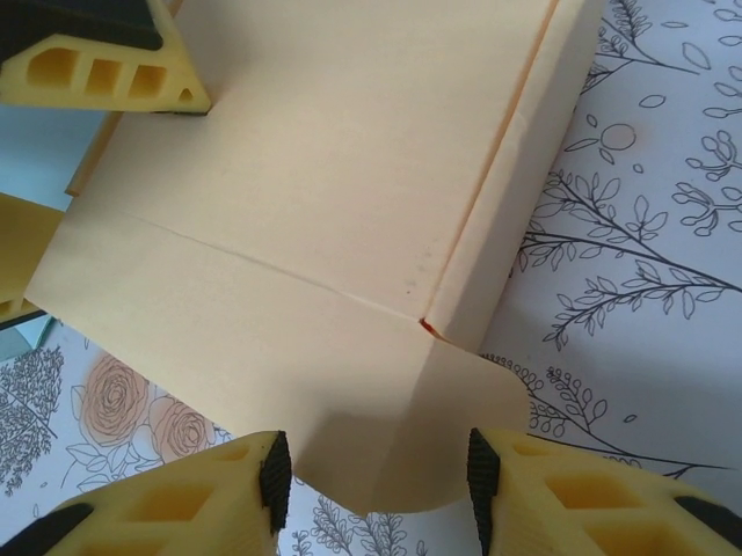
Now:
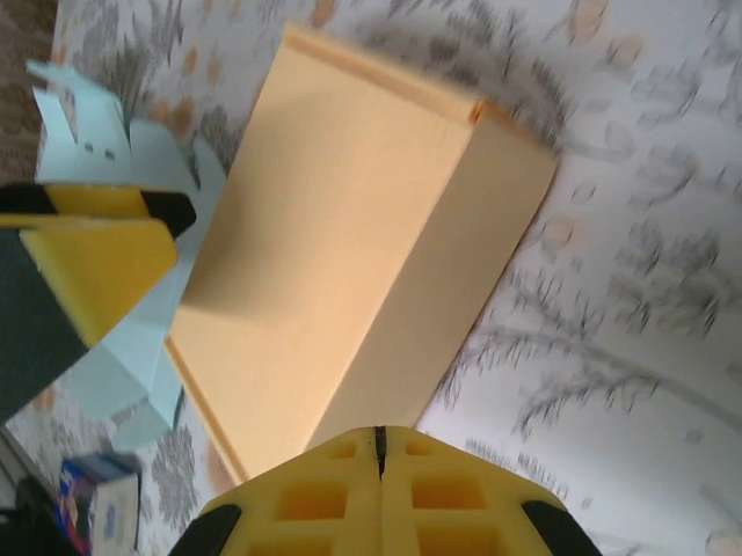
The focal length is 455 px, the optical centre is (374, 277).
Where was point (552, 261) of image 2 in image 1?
[610, 163]
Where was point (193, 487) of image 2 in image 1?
[48, 426]
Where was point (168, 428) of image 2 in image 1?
[28, 348]
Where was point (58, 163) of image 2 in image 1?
out of view
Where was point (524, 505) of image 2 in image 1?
on the gripper
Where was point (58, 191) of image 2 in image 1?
out of view
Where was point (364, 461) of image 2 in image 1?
on the gripper
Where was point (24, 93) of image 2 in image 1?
out of view
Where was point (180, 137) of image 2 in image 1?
hidden
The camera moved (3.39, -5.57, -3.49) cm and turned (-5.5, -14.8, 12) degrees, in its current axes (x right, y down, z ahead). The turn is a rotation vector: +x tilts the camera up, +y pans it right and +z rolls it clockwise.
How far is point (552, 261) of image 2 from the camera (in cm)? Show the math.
In image 1: (610, 163)
Lens distortion: small
With the camera's turn undone = (610, 163) rotated by (5.5, 14.8, -12) degrees = (756, 16)
Parallax in y = 16 - 261 = -245 px
Pixels from centre = 16 - 277 = -261 px
Depth = (focal length * move down - pixels from centre * move ahead) / parallax = (455 * (-5.57) - (-261) * (-3.49)) / (-245) = (-2534.35 - 910.89) / (-245) = -3445.24 / (-245) = 14.1 cm
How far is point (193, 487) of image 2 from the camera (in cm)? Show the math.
In image 1: (48, 426)
Lens distortion: small
With the camera's turn undone = (48, 426) rotated by (5.5, 14.8, -12) degrees = (233, 407)
Parallax in y = 407 - 487 = -80 px
Pixels from centre = 407 - 277 = 130 px
Depth = (focal length * move down - pixels from centre * move ahead) / parallax = (455 * (-5.57) - 130 * (-3.49)) / (-80) = (-2534.35 - (-453.7)) / (-80) = -2080.65 / (-80) = 26.0 cm
